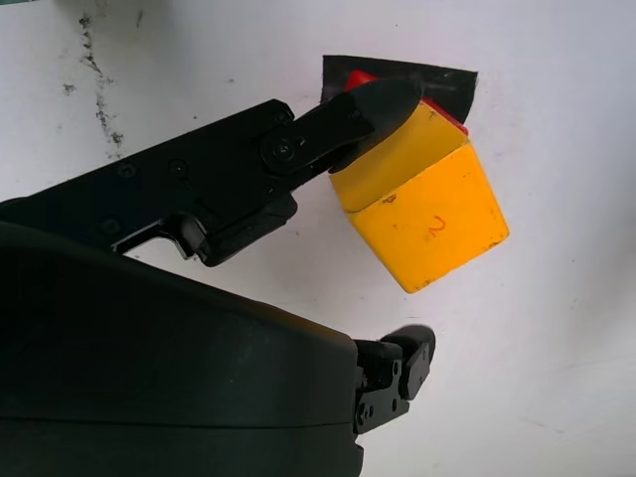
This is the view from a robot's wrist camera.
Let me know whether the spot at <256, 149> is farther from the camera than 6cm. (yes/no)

Yes

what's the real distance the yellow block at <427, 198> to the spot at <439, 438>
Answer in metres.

0.425m

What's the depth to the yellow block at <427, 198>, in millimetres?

130mm

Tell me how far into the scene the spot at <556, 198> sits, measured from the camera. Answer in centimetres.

26.9cm

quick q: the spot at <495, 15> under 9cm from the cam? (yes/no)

No

